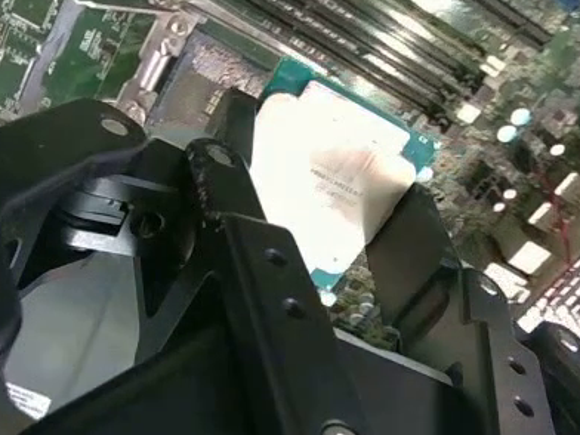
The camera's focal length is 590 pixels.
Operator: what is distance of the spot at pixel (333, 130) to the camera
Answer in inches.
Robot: 5.5 inches.
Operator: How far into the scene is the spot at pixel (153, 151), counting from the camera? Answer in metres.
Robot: I'd say 0.113 metres.
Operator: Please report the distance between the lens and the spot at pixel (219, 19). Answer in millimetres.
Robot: About 243 millimetres from the camera.
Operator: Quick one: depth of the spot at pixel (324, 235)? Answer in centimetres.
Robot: I'd estimate 15.1 centimetres.
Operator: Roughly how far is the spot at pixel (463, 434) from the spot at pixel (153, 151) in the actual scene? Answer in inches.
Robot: Just about 2.9 inches.
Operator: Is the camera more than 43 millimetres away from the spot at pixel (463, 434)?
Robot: Yes.
